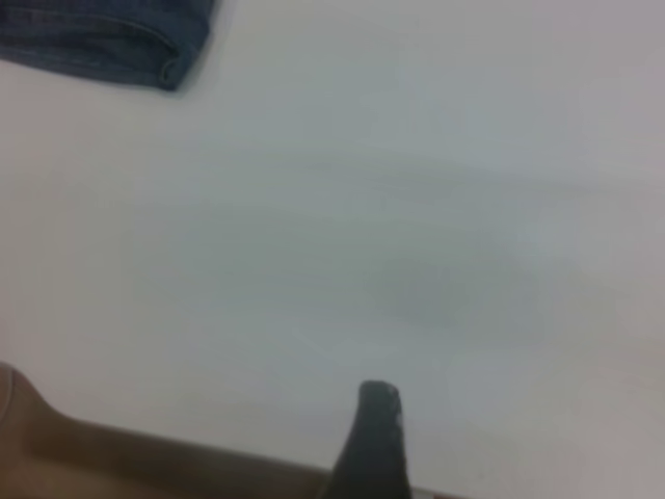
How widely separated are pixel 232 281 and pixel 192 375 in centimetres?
6.6

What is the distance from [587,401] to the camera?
376 mm

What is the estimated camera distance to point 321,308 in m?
0.406

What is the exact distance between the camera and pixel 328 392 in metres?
0.384

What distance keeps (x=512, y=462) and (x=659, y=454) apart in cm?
8.3

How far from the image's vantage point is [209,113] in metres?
0.469

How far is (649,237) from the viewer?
0.416m

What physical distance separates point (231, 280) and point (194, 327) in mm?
39

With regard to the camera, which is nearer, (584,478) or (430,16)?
(584,478)

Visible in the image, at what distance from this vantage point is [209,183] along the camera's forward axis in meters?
0.445

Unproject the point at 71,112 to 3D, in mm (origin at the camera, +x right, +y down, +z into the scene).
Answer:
(-190, -106, 474)

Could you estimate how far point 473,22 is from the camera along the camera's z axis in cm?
49.3

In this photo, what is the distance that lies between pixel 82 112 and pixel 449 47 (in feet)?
0.918

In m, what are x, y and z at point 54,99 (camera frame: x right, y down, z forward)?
(-0.204, -0.117, 0.479)

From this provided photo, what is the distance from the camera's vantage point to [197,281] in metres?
0.417

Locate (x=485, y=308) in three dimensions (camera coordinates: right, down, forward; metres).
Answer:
(0.101, 0.034, 0.401)

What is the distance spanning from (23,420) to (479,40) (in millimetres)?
411

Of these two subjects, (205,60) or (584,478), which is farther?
(205,60)

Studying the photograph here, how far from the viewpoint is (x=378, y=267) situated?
1.363 feet

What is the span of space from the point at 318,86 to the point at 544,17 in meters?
0.184
